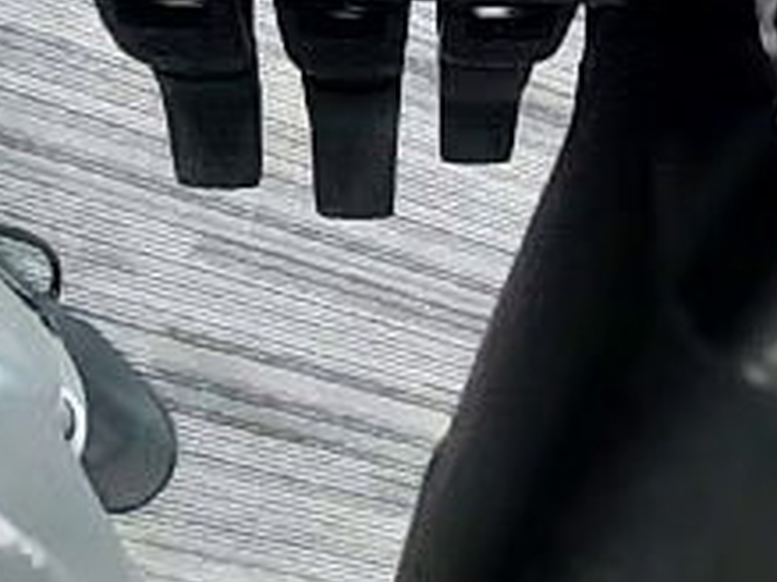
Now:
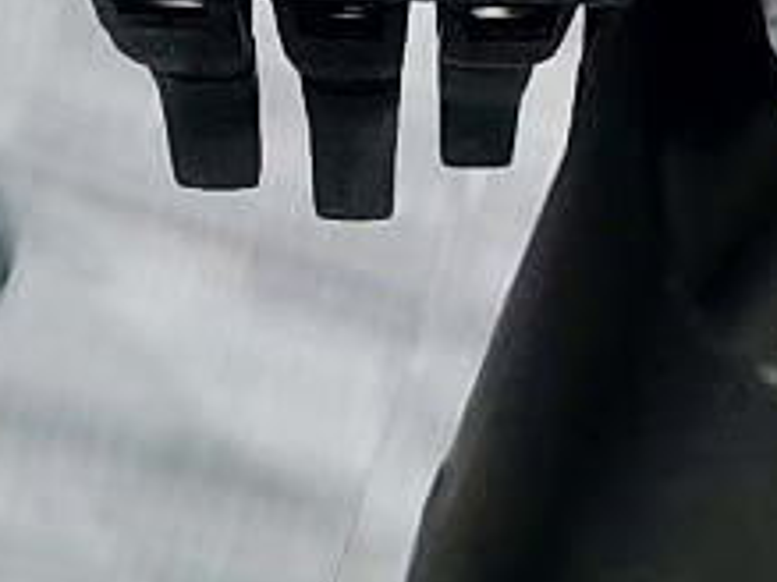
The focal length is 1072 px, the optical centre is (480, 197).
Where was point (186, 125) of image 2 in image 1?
on the gripper
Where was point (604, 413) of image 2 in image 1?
on the gripper
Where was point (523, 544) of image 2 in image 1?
on the gripper
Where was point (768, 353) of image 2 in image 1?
on the gripper
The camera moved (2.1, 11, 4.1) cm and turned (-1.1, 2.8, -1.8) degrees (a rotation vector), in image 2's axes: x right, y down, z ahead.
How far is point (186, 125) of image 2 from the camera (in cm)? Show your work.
Match in image 1: it moves with the camera, so can't triangulate
Estimated depth ≈ 14.6 cm
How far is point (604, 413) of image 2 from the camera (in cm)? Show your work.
Match in image 1: it moves with the camera, so can't triangulate
Estimated depth ≈ 7.6 cm
